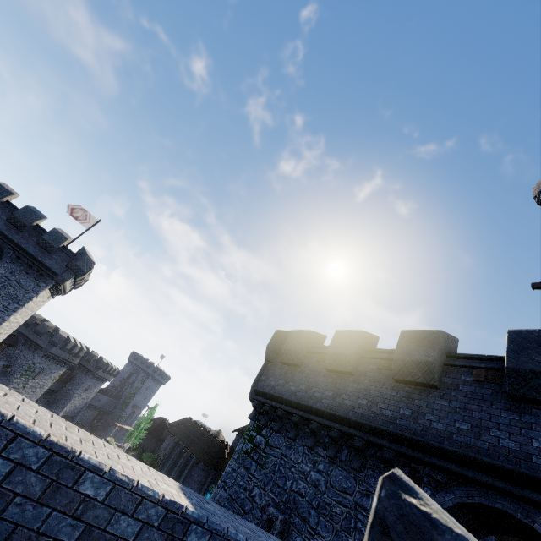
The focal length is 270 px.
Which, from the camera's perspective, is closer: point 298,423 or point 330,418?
point 330,418

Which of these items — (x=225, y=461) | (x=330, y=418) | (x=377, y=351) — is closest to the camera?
(x=330, y=418)

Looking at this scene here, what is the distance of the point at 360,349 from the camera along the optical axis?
10.8 metres

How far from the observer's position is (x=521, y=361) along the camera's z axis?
667 centimetres

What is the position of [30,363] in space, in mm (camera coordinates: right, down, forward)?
(-35174, 13538, 39562)

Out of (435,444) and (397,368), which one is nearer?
(435,444)

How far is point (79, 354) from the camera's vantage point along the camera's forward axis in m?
47.6

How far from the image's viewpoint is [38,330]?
40.9m

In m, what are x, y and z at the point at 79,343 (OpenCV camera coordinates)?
(-35.76, 13.72, 50.75)

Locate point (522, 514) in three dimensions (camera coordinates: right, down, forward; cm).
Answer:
(521, 504, 559)

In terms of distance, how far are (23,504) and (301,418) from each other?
9.85 metres

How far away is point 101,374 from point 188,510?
231 feet

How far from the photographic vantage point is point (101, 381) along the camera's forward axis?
2483 inches

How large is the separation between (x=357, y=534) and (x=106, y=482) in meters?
7.60

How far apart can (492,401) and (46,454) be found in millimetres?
9110

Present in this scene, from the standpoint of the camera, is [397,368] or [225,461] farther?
[225,461]

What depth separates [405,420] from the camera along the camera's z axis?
26.2ft

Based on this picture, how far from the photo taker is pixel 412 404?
817cm

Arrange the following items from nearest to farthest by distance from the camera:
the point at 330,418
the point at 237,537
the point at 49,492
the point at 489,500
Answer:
the point at 49,492 → the point at 237,537 → the point at 489,500 → the point at 330,418

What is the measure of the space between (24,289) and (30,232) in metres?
4.74

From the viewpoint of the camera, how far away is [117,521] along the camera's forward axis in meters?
2.97

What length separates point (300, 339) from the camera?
13.4m

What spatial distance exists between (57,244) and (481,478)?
2916 cm
